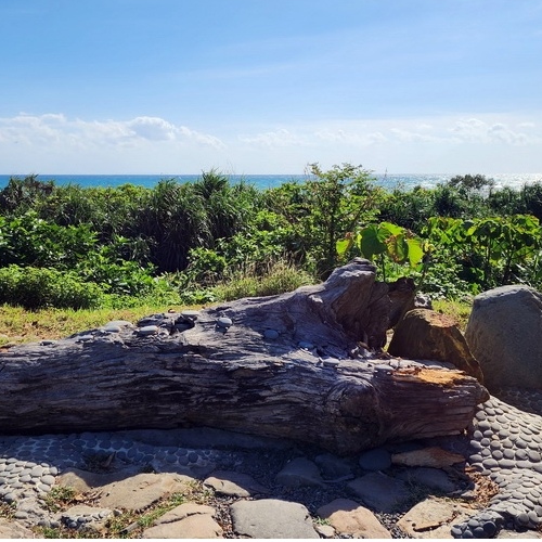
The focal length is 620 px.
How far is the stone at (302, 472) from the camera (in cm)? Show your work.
Endpoints: (275, 477), (321, 475)
Real size ≈ 24.5 cm
Size in the image = √((321 - 275)² + (477 - 475)²) = 46 px
Distance = focal length · real size / size in the image = 620 · 24.5 / 46 = 330.2 cm
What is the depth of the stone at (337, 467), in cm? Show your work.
Endpoints: (318, 467), (353, 467)
Real size ≈ 19.7 cm
Size in the image = 353 - 318 = 35 px
Distance = focal length · real size / size in the image = 620 · 19.7 / 35 = 349.0 cm
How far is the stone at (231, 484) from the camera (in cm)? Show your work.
Endpoints: (203, 480), (266, 491)
Real size ≈ 33.3 cm
Size in the image = √((266 - 203)² + (491 - 480)²) = 64 px
Distance = focal length · real size / size in the image = 620 · 33.3 / 64 = 322.6 cm
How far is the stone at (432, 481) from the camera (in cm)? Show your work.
Endpoints: (404, 469), (456, 490)
Real size ≈ 30.7 cm
Size in the image = √((456 - 404)² + (490 - 469)²) = 56 px
Distance = focal length · real size / size in the image = 620 · 30.7 / 56 = 339.9 cm
